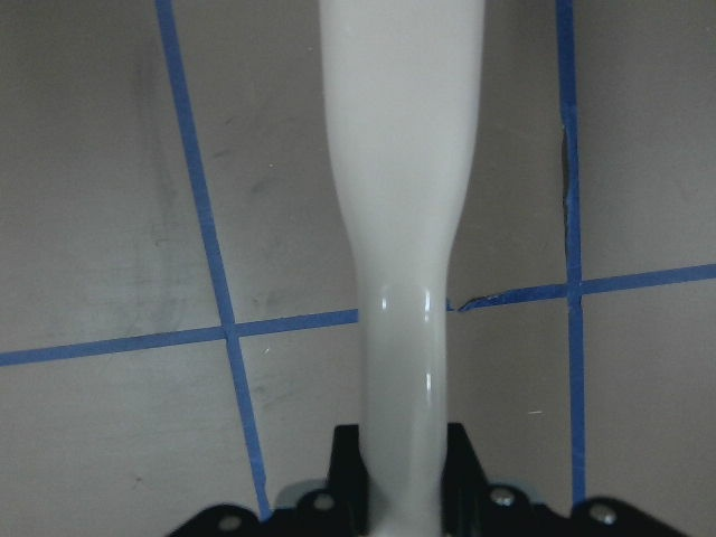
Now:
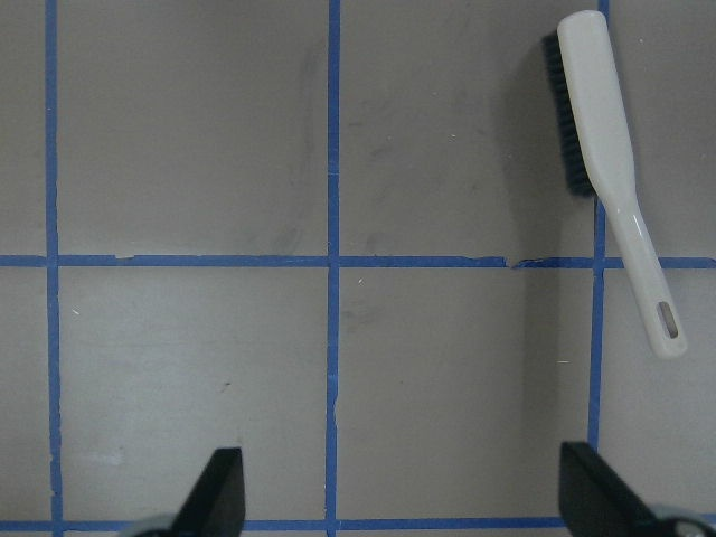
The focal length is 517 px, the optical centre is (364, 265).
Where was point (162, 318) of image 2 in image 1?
[45, 419]
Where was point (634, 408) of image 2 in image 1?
[630, 454]
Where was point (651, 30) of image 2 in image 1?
out of view
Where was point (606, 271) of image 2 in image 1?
[585, 297]
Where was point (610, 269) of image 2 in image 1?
[589, 294]
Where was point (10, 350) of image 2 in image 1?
out of view
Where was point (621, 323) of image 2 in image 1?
[608, 359]
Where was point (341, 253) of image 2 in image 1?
[238, 320]
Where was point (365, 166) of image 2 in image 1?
[246, 207]
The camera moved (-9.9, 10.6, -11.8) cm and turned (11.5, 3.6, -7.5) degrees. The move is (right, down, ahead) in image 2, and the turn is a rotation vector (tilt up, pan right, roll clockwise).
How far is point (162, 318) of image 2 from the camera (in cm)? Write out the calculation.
In image 1: (45, 419)
Lens distortion: small
With the camera's turn undone = (45, 419) rotated by (-11.5, -3.6, 7.5) degrees = (-57, 498)
Disparity in x = -57 - 162 = -219 px
Pixels from centre = -57 - 364 = -421 px
Depth = (focal length * move right - pixels from centre * move ahead) / disparity = (517 * (-9.9) - (-421) * (-11.8)) / (-219) = (-5118.3 - 4967.8) / (-219) = -10086.1 / (-219) = 46.1 cm
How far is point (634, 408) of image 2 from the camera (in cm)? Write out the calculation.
In image 1: (630, 454)
Lens distortion: small
With the camera's turn undone = (630, 454) rotated by (-11.5, -3.6, 7.5) degrees = (580, 610)
Disparity in y = 610 - 408 = 202 px
Pixels from centre = 610 - 265 = 345 px
Depth = (focal length * move down - pixels from centre * move ahead) / disparity = (517 * 10.6 - 345 * (-11.8)) / 202 = (5480.2 - (-4071)) / 202 = 9551.2 / 202 = 47.3 cm
